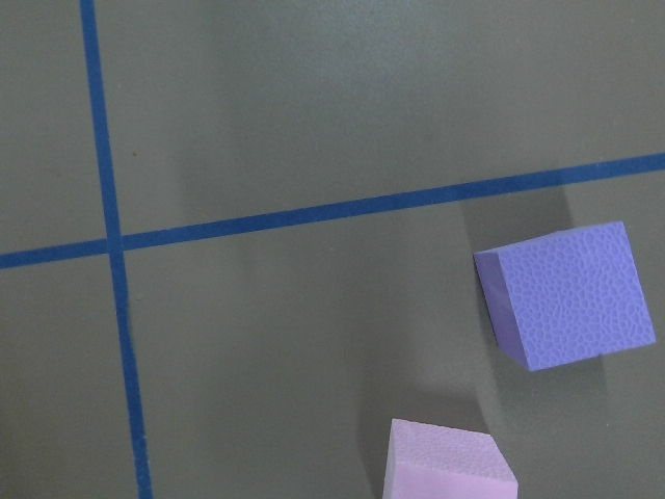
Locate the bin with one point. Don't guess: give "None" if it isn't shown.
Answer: None
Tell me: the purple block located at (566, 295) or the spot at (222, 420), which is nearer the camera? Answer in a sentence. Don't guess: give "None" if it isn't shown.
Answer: The purple block located at (566, 295) is the nearer one.
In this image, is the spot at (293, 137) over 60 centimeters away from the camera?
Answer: no
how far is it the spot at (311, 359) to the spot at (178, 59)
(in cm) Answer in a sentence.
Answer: I'd say 21.0 centimeters.
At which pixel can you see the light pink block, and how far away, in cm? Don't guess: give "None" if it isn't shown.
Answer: (446, 463), 24.2 centimeters
